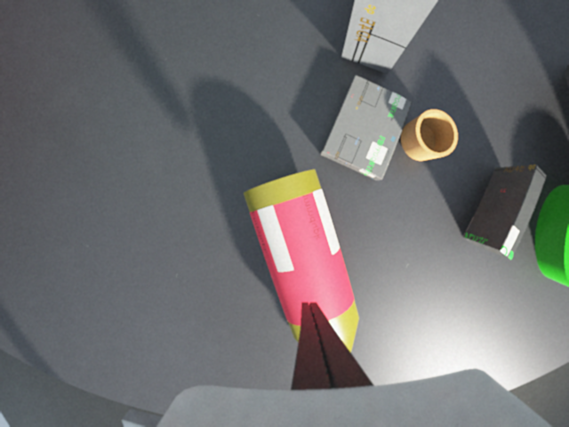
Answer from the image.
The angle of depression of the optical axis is 82°.
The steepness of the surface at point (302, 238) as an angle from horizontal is 12°.
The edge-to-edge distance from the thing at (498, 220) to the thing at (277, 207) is 119 mm.
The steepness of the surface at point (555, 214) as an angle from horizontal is 90°.
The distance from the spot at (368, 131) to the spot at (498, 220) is 132 mm.
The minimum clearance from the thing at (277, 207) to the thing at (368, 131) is 16 mm.
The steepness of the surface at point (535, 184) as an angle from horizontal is 2°.
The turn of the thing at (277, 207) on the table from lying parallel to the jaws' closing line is 72°.
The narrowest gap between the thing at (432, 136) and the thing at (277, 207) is 81 mm.
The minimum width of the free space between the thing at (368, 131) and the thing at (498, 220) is 103 mm.
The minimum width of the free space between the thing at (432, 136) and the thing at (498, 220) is 67 mm.
